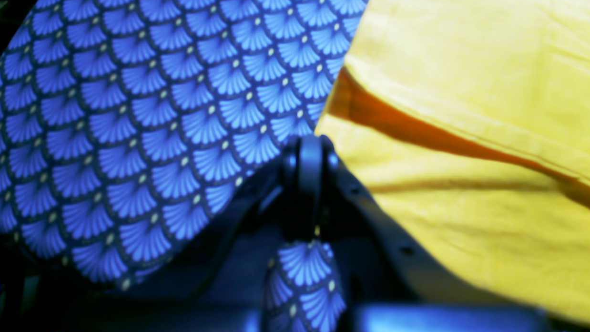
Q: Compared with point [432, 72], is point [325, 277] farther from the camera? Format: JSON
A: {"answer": false}
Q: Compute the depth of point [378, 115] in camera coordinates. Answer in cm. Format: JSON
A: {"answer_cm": 18.1}
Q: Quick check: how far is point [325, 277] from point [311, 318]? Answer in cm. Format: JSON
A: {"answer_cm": 2.3}
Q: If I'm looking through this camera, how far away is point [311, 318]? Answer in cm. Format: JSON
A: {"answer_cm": 14.8}
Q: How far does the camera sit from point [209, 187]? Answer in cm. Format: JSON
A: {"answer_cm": 17.1}
